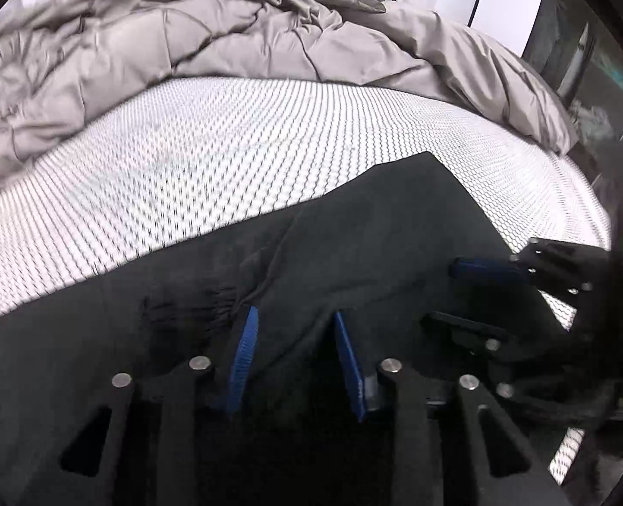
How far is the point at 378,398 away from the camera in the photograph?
0.067m

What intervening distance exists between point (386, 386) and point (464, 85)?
25.37 inches

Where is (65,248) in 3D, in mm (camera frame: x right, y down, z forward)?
(-193, -3, 144)

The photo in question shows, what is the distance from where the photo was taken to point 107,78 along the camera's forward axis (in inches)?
10.27

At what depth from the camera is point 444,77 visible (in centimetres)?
45.1

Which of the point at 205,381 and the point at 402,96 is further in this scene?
the point at 402,96

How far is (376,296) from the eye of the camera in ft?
0.473

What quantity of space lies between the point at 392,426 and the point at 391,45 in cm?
58.9

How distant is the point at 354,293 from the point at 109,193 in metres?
0.221

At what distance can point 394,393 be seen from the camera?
0.219 feet

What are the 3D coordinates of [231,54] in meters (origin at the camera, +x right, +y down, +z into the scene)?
(-0.129, -0.337, 0.345)

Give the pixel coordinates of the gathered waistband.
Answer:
(190, 309)

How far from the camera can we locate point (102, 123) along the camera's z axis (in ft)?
0.850

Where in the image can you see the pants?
[366, 251]

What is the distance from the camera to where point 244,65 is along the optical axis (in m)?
0.349

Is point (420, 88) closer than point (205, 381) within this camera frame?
No

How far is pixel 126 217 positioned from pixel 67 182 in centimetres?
12.3

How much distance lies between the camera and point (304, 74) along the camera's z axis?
0.379 meters

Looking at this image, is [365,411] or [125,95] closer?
[365,411]
